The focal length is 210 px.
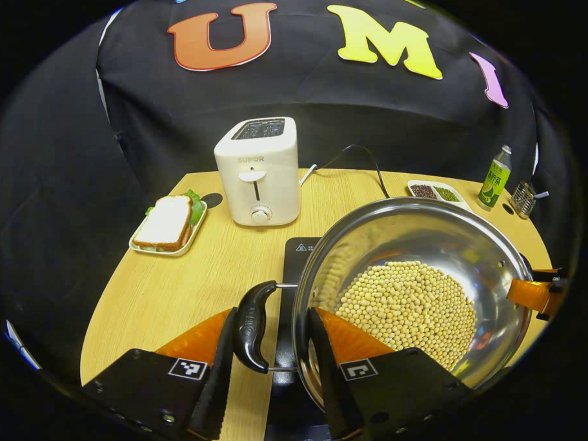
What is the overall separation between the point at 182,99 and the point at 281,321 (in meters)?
0.60

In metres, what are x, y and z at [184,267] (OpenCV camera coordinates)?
(-0.167, 0.081, 0.276)

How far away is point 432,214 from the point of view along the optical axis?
0.19m

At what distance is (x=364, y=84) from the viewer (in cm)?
40.5

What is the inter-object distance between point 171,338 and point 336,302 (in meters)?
0.21

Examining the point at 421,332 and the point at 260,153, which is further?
the point at 260,153

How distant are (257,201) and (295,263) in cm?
12.5

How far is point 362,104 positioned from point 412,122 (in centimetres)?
16.8

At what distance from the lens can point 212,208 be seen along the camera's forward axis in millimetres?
389

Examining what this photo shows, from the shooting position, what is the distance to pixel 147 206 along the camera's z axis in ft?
1.93

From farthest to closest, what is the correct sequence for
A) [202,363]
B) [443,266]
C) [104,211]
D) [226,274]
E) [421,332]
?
1. [104,211]
2. [226,274]
3. [443,266]
4. [421,332]
5. [202,363]

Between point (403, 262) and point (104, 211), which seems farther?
point (104, 211)

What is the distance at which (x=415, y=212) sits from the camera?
19.4cm

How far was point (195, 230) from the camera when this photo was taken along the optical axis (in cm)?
32.0

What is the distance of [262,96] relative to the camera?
1.409 ft

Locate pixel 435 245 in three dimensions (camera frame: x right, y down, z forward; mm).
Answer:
(176, 32, 210)

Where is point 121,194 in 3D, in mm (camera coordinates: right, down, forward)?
(-539, -99, 479)

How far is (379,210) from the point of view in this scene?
18.9 centimetres

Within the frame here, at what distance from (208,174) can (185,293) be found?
385 mm

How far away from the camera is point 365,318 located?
174 mm

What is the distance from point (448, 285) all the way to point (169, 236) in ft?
1.31

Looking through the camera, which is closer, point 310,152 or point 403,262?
point 403,262

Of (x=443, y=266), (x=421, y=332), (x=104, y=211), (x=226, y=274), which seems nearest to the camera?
(x=421, y=332)
